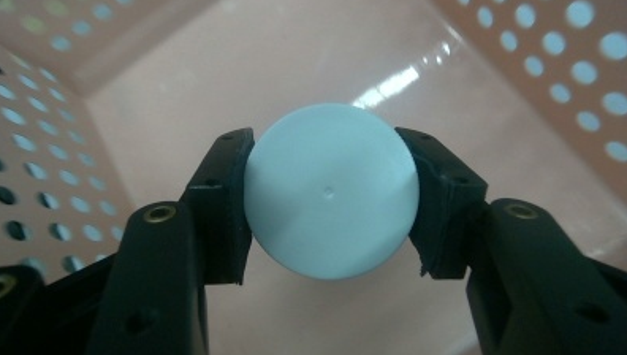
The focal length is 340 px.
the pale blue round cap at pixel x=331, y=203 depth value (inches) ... 3.2
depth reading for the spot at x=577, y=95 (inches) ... 5.3
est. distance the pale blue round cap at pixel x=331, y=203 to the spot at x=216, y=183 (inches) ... 1.1
